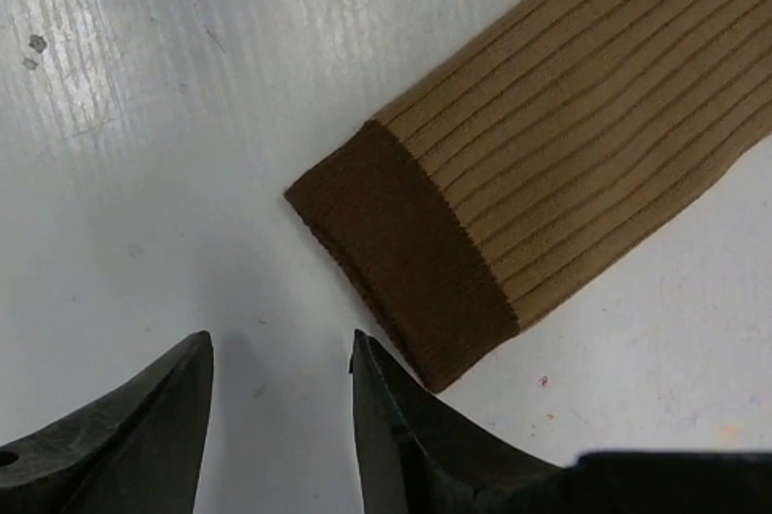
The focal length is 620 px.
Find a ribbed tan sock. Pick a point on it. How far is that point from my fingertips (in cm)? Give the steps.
Where the fingertips would meet: pixel (280, 351), depth ≈ 14.9 cm
Ribbed tan sock: pixel (603, 103), depth ≈ 15.8 cm
Forward = object depth - fingertip depth = 15.8 - 14.9 = 0.9 cm
Right of the fingertips ≈ 8.3 cm
Down from the fingertips ≈ -6.2 cm
Straight-line distance = sqrt(forward^2 + right^2 + down^2) = sqrt(0.9^2 + 8.3^2 + (-6.2)^2) = 10.4 cm
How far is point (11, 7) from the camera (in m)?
0.147
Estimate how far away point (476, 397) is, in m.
0.178
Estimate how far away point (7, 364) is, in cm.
16.5
